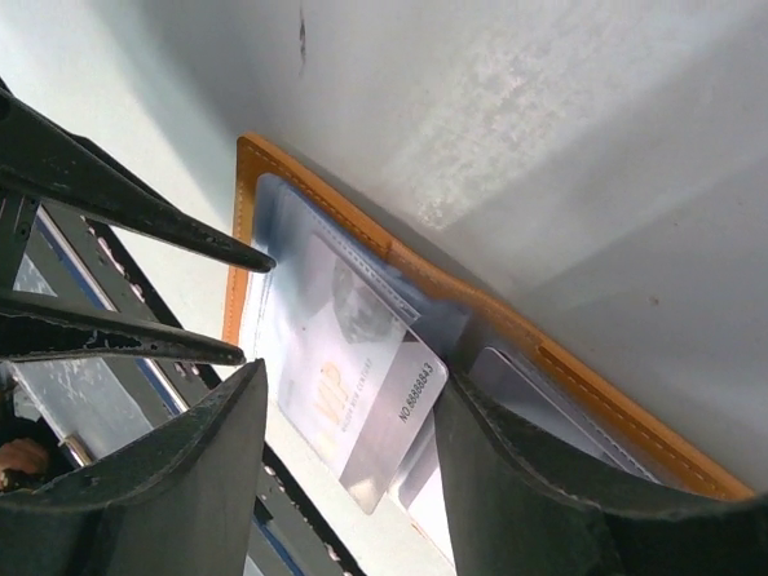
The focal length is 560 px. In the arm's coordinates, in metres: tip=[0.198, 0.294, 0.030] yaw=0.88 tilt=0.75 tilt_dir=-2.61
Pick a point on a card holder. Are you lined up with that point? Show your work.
Card holder: at (614, 412)
Where the gripper would land if it went straight down: (370, 356)
Offset right in the image ≈ 0.061 m
Offset up in the image ≈ 0.014 m, ignoring height (the point only appears below the landing spot because of the viewpoint)
Image right, in the arm's axes = (cos(yaw), sin(yaw)) = (cos(0.88), sin(0.88)) = (0.637, 0.771)
Image up, in the arm's axes = (-sin(yaw), cos(yaw)) = (-0.771, 0.637)
Move = offset right * image right + offset up * image up = 0.061 * (0.637, 0.771) + 0.014 * (-0.771, 0.637) = (0.028, 0.056) m
New position = tip + move = (0.198, 0.294) + (0.028, 0.056) = (0.226, 0.350) m
Length of the move = sqrt(0.028^2 + 0.056^2) = 0.063 m
Lined up (within 0.02 m)? 0.063 >= 0.02, so no
